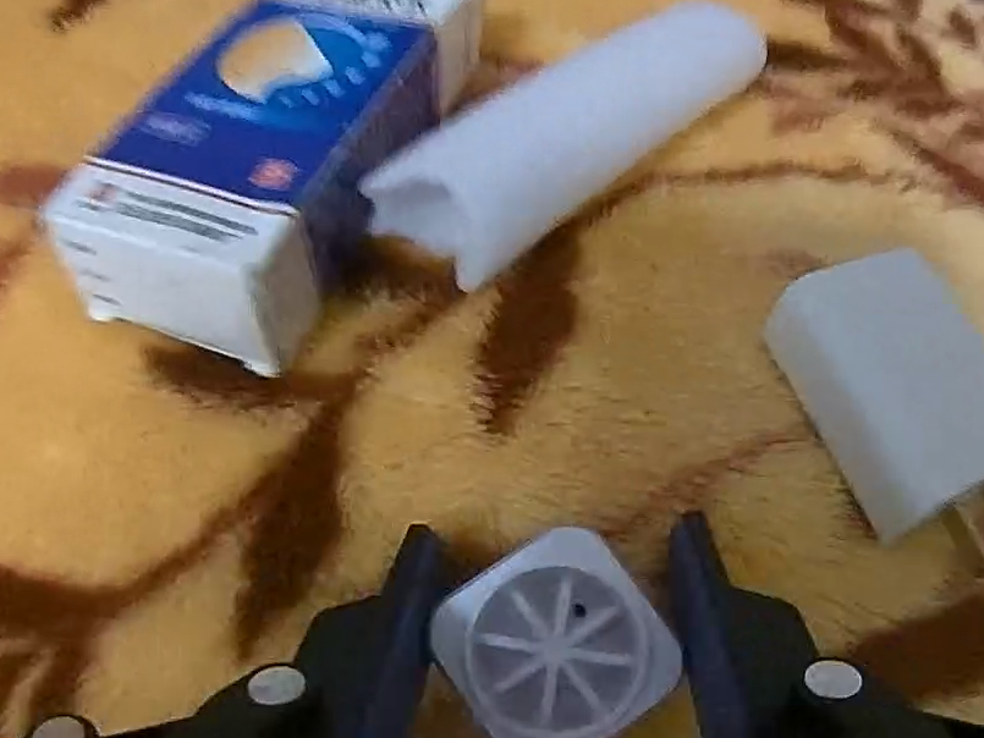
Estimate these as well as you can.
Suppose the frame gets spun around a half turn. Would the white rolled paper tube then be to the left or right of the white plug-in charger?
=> right
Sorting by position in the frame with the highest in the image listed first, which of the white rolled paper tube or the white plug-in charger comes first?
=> the white rolled paper tube
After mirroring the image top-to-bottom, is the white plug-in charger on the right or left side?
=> right
